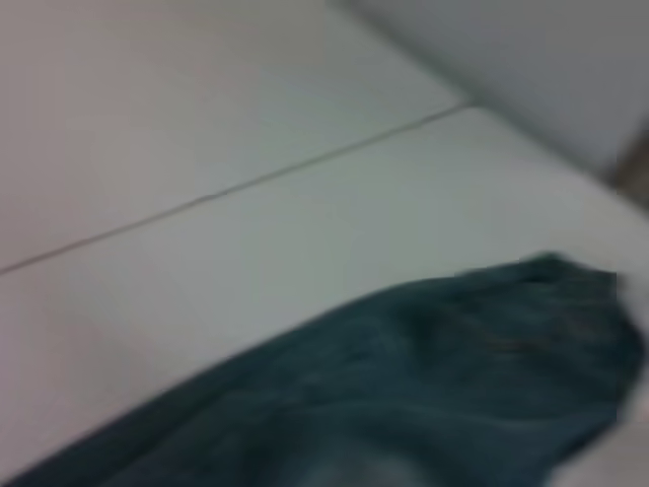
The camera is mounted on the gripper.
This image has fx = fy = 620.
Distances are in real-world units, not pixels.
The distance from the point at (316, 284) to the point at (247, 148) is 0.17 metres.
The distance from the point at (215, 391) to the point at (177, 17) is 0.51 metres.
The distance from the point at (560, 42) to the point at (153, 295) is 0.63 metres.
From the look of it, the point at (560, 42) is 0.78 metres from the camera.
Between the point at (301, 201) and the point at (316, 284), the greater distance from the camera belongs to the point at (301, 201).
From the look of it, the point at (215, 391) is 0.35 metres from the camera.
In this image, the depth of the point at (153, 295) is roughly 0.40 metres.
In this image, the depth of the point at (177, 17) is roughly 0.71 metres.
